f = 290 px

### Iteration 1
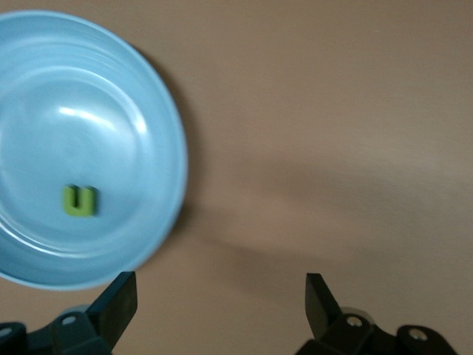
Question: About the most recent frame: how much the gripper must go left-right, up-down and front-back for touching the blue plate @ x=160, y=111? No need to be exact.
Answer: Left by 5 centimeters, up by 11 centimeters, forward by 5 centimeters


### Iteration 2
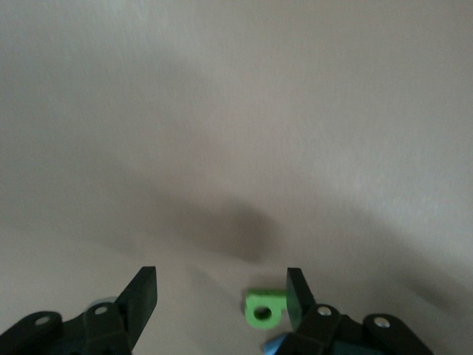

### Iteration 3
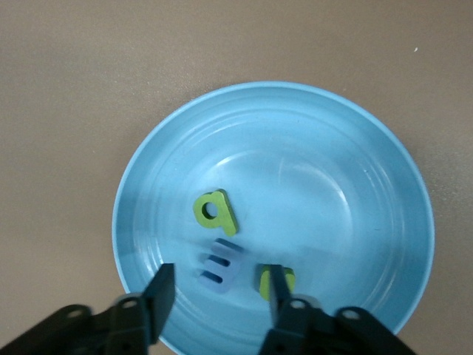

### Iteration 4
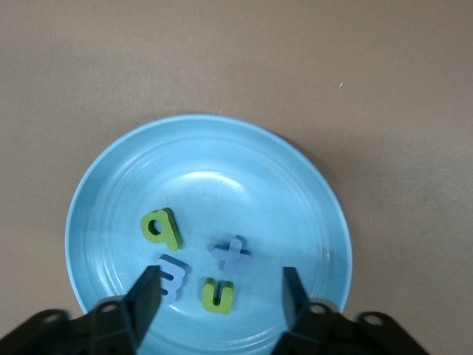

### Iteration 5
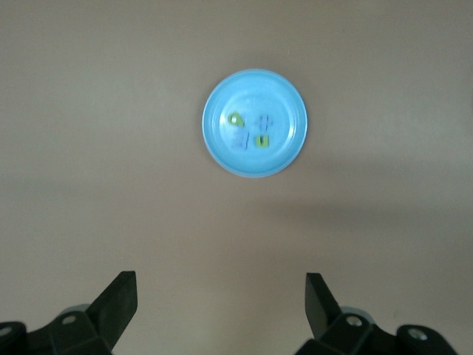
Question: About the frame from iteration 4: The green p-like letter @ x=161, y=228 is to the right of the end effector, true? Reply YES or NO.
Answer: NO

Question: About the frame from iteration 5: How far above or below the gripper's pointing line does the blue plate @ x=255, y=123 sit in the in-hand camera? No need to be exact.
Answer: Up by 14 centimeters

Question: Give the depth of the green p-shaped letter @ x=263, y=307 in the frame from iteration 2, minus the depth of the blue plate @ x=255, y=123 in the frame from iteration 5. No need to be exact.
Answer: -37 centimeters

